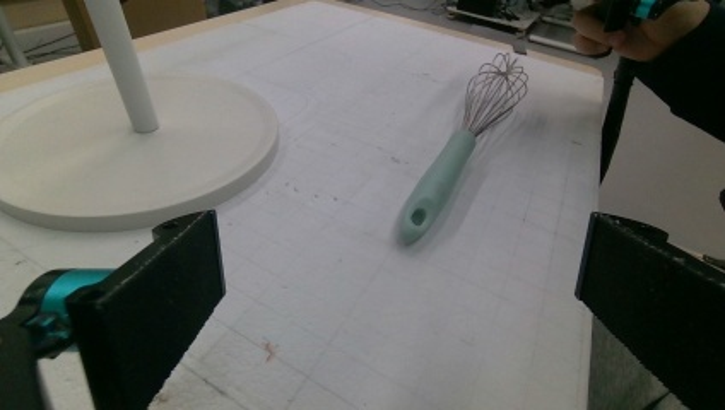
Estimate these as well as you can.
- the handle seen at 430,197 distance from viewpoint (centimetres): 25.1
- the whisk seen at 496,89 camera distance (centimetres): 46.0
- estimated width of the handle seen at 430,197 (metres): 0.023
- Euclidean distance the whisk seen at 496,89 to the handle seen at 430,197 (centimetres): 27.9
